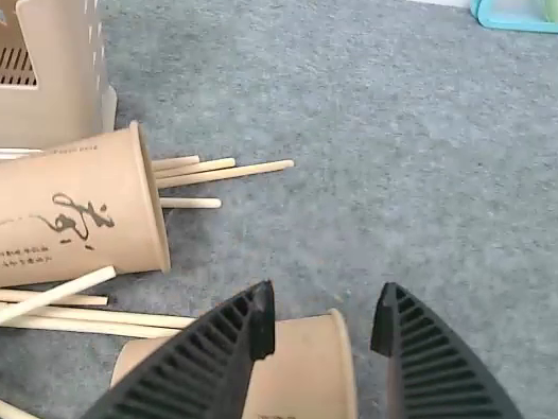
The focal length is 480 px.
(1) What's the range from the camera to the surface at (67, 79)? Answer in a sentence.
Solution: The camera is separated from the surface at (67, 79) by 24.5 centimetres.
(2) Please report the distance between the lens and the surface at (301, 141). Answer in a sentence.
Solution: The surface at (301, 141) has a depth from the camera of 31.4 centimetres.
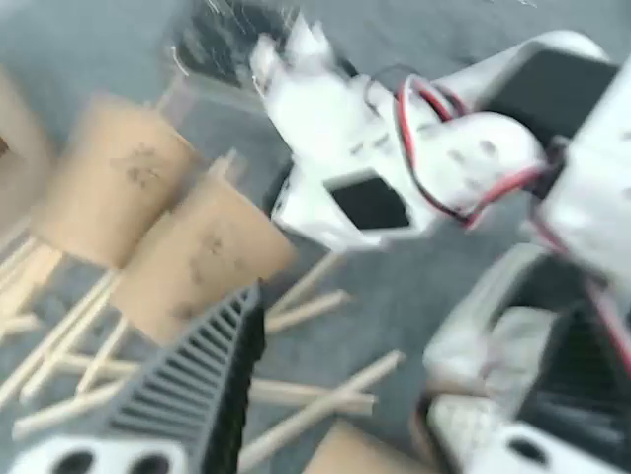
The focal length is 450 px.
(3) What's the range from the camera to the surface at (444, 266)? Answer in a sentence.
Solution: The camera is separated from the surface at (444, 266) by 28.1 centimetres.
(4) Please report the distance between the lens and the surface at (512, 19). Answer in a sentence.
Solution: The surface at (512, 19) has a depth from the camera of 36.2 centimetres.
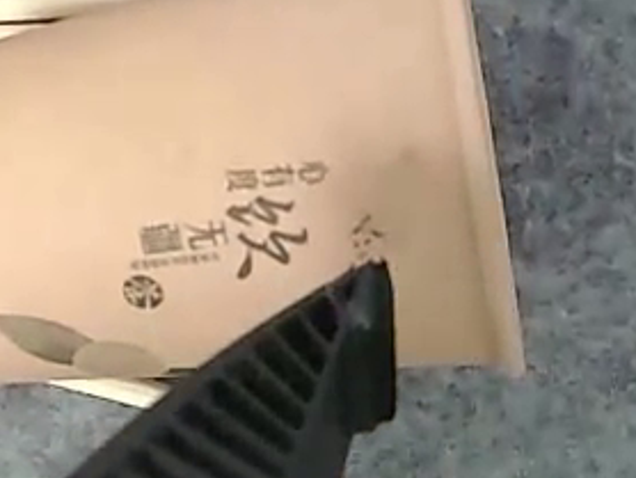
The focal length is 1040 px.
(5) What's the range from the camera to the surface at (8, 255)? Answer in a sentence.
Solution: The camera is separated from the surface at (8, 255) by 16.2 centimetres.
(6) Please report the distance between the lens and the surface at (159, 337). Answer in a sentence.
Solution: The surface at (159, 337) has a depth from the camera of 16.3 centimetres.
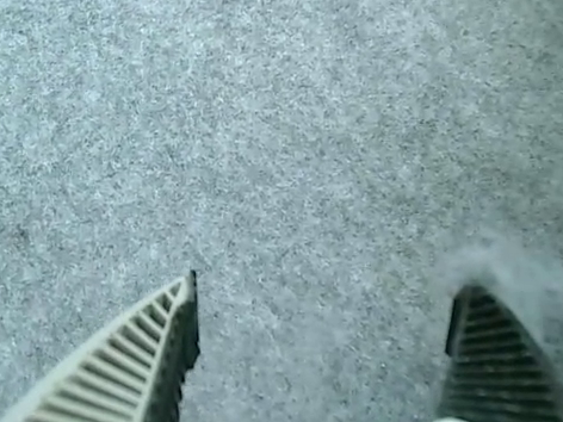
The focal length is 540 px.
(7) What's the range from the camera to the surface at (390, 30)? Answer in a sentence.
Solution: The camera is separated from the surface at (390, 30) by 23.8 centimetres.
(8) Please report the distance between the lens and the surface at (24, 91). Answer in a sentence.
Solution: The surface at (24, 91) has a depth from the camera of 23.9 centimetres.
